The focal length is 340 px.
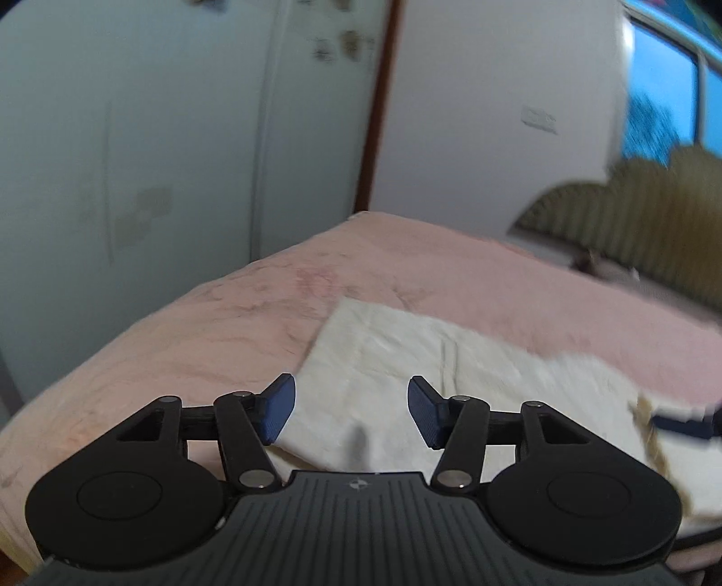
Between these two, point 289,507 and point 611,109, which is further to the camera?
point 611,109

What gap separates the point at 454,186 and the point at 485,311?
4.191 ft

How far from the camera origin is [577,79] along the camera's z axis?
3.560 feet

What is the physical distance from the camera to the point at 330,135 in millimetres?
1198

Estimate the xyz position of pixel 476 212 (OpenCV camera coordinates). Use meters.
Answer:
(0.583, -0.450, 1.538)

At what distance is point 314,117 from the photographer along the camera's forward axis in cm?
104.9

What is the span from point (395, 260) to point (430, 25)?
1.55m

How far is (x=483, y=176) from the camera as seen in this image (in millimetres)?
1462

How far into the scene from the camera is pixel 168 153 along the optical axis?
0.58m

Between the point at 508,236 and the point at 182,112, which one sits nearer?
the point at 182,112

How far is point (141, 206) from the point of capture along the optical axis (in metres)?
0.56

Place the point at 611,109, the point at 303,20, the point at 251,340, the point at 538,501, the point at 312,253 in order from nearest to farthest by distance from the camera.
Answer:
1. the point at 538,501
2. the point at 251,340
3. the point at 312,253
4. the point at 303,20
5. the point at 611,109

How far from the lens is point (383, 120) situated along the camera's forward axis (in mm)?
1513

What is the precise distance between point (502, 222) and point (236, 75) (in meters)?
1.33

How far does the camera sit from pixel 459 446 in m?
0.07

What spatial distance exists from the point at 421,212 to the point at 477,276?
1178mm

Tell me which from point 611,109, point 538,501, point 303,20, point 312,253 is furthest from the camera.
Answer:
point 611,109

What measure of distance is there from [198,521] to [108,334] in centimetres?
72.2

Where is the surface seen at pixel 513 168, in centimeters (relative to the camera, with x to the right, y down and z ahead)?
(74.2, -65.0, 139.1)

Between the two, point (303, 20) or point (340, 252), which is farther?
point (303, 20)

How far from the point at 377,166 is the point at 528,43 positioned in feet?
3.50

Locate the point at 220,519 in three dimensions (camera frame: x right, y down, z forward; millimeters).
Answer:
(-25, 39, 48)

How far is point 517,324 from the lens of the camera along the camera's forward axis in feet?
1.46
